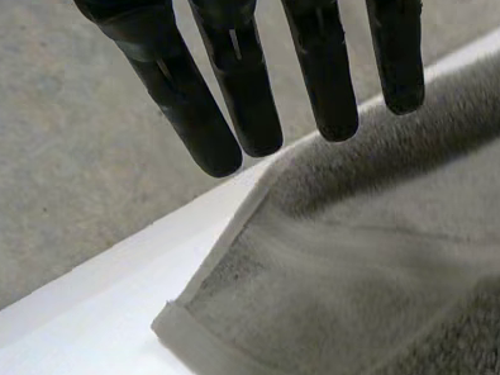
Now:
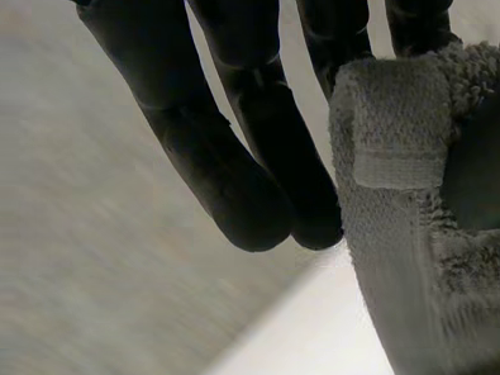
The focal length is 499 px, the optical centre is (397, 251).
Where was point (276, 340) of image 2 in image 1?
[143, 245]
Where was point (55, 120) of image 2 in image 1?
out of view
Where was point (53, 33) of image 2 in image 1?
out of view
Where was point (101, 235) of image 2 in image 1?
out of view
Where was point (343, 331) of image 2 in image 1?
[207, 240]
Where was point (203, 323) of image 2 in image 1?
[69, 214]
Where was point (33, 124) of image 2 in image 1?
out of view
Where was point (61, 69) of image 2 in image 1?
out of view
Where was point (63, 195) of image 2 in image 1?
out of view
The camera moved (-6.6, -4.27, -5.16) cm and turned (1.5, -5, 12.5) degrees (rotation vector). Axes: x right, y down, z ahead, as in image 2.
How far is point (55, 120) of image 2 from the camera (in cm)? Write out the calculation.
Match in image 1: out of view, so can't triangulate
Depth by eye ≈ 51.3 cm
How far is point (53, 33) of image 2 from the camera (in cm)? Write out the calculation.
Match in image 1: out of view, so can't triangulate
Depth by eye ≈ 49.7 cm
